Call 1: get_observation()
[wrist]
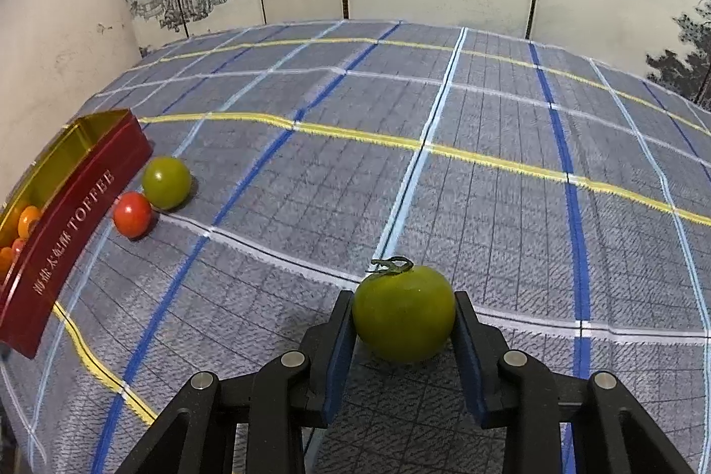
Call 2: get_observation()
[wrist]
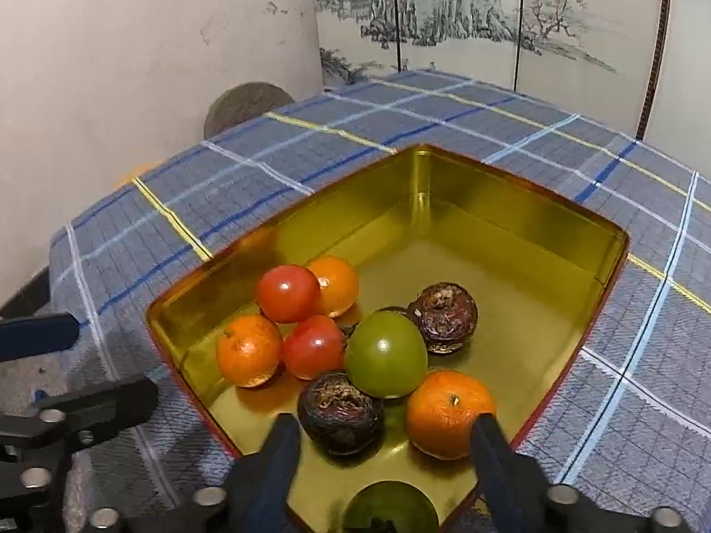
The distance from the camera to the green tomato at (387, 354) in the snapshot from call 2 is 14.8 centimetres.
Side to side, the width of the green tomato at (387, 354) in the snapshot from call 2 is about 3.5 centimetres.
